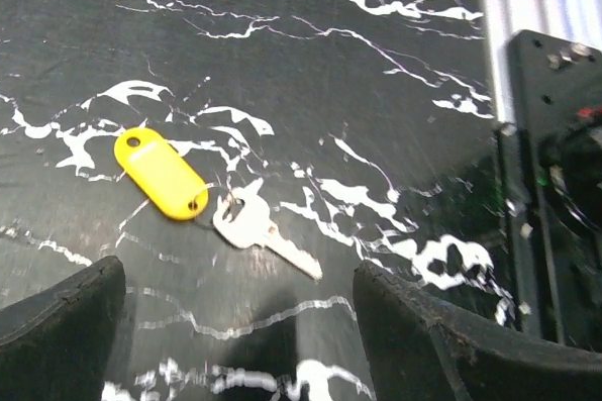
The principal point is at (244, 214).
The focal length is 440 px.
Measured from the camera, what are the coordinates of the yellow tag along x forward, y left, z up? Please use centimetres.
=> (18.6, 4.0, 2.3)
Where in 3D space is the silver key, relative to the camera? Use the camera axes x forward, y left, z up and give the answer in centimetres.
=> (19.0, -0.1, -0.7)
